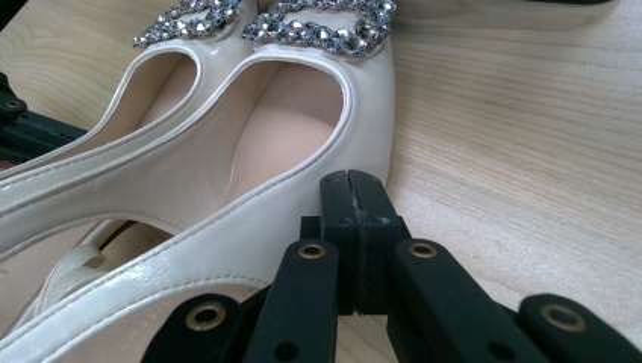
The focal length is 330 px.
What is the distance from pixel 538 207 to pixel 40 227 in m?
0.153

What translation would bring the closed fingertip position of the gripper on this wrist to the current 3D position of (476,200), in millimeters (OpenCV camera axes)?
(48, 0, 7)

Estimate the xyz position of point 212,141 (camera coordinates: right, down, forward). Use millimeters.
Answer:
(-48, -18, 148)

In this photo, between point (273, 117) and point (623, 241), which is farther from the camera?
point (273, 117)

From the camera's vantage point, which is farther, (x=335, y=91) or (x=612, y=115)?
(x=335, y=91)

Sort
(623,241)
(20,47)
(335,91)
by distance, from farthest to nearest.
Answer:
(20,47) > (335,91) > (623,241)

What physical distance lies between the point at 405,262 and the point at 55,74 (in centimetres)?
35.7

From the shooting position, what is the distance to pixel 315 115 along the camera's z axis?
0.506 feet

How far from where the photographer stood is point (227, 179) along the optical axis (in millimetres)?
163

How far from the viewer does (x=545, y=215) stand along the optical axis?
10.9cm

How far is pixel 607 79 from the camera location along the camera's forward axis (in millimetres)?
119

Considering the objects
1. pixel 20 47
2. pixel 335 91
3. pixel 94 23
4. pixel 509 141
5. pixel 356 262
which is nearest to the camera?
pixel 356 262

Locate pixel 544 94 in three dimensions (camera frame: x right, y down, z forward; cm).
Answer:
(8.6, -3.3, 12.5)

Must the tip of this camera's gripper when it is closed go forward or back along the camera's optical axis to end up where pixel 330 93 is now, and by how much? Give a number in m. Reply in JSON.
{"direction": "forward", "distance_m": 0.044}

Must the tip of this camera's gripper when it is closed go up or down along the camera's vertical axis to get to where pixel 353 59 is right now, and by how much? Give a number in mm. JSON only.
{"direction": "up", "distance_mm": 52}

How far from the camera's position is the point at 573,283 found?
100 millimetres

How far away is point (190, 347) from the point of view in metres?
0.050

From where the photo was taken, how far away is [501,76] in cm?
13.5

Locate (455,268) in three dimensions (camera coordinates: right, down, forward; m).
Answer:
(0.027, 0.018, 0.066)

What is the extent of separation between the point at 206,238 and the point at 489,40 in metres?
0.141

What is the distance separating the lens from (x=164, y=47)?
0.154 m

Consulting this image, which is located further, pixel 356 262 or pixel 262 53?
pixel 262 53

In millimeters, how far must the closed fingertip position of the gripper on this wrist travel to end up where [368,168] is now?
15

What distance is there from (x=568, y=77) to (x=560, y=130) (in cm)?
2.3

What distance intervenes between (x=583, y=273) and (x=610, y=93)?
66 millimetres

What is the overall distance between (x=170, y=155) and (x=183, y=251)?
0.173 ft

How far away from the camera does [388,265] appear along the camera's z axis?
74mm
